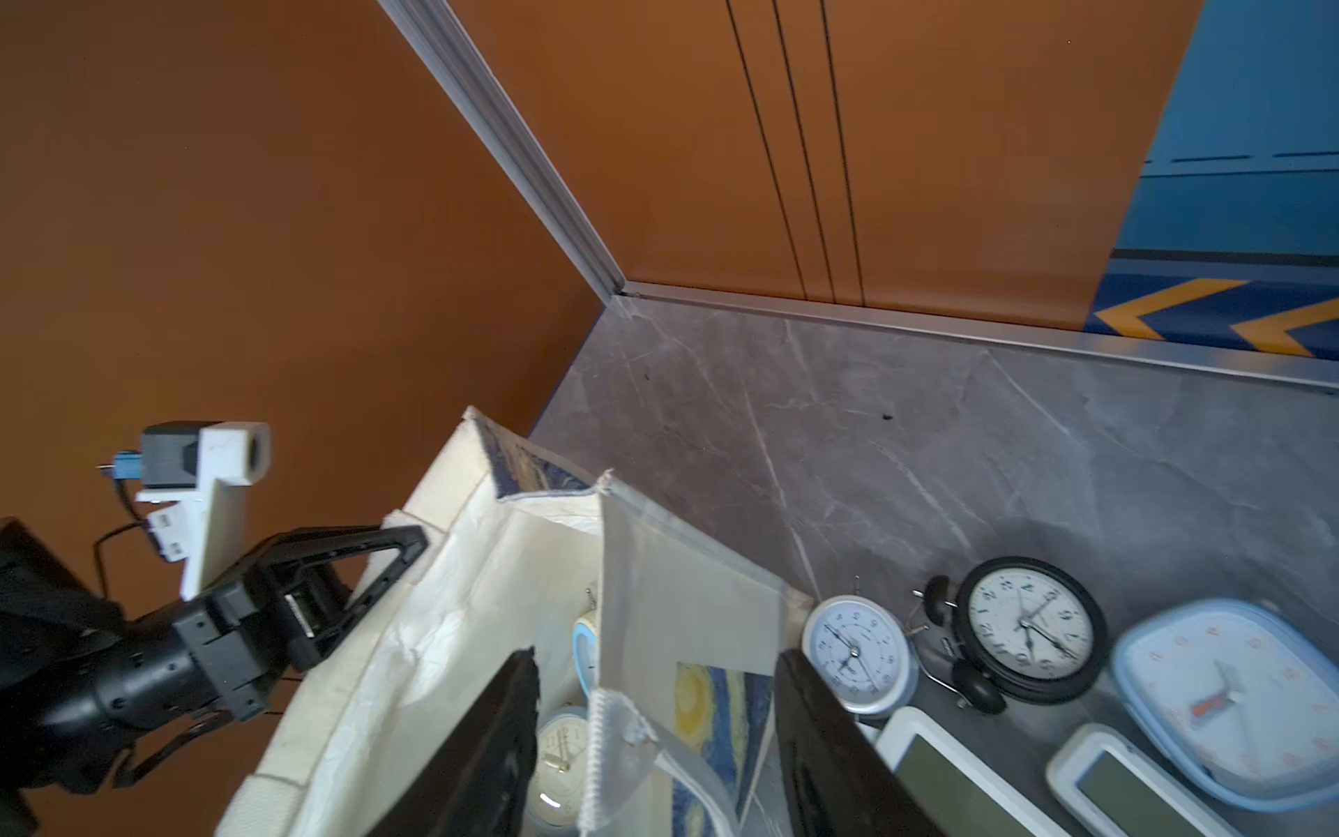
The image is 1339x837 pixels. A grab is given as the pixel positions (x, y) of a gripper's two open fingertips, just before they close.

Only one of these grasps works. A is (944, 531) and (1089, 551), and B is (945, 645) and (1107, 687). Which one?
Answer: B

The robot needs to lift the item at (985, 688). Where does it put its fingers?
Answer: [[946, 626], [1106, 678]]

